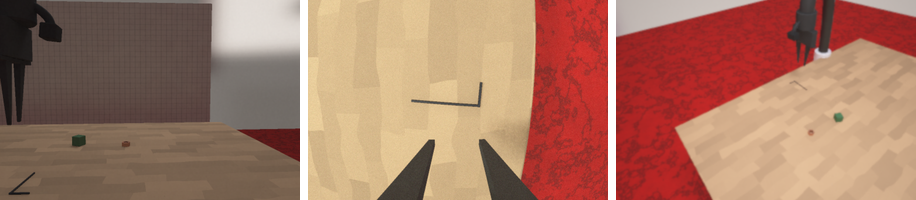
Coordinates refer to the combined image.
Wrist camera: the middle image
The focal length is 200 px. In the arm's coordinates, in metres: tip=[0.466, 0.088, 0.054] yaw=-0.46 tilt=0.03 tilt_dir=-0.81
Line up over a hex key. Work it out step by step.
Hex key: pixel (453, 103)
Where the gripper would land: (454, 106)
Error right in the picture ≈ -0.002 m
Error up in the picture ≈ 0.004 m
Picture right, in the arm's axes = (cos(yaw), sin(yaw)) = (cos(-0.46), sin(-0.46)) = (0.896, -0.444)
Picture up, in the arm's axes = (-sin(yaw), cos(yaw)) = (0.444, 0.896)
Move = error right × picture right + error up × picture up = -0.002 × (0.896, -0.444) + 0.004 × (0.444, 0.896) = (0.000, 0.004) m
Goal = tip + move = (0.466, 0.088) + (0.000, 0.004) = (0.466, 0.092) m
Length of the move = √(0.000² + 0.004²) = 0.004 m
Lined up to begin with (within 0.02 m)? 0.004 < 0.02, so yes
